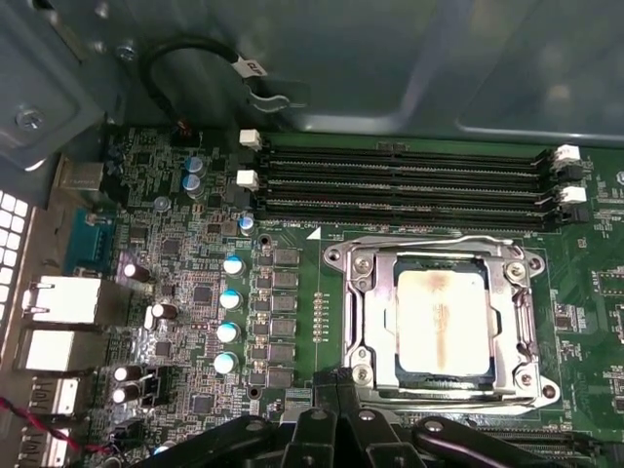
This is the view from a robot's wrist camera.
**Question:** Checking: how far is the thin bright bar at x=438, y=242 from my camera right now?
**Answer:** About 0.169 m

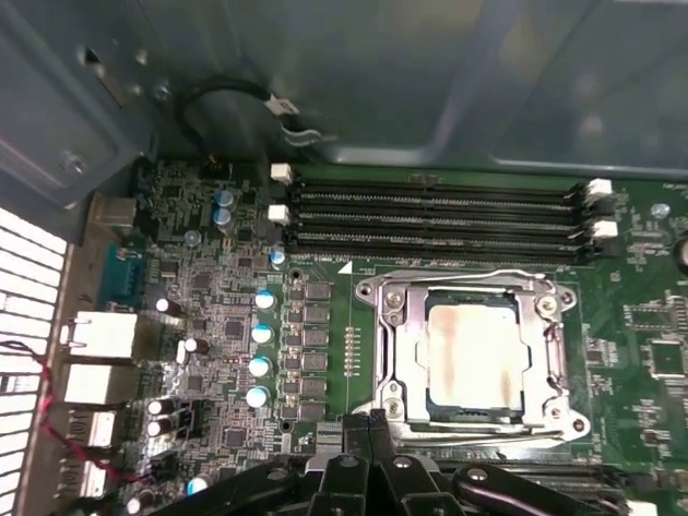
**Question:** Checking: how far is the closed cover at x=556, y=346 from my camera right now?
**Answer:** About 0.190 m

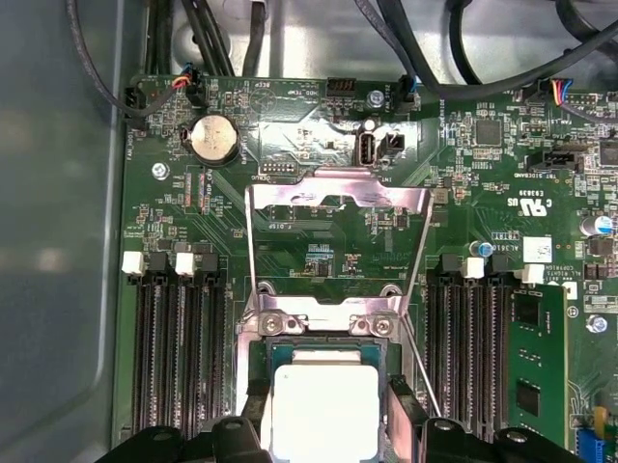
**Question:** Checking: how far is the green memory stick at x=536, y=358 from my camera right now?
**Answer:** About 0.146 m

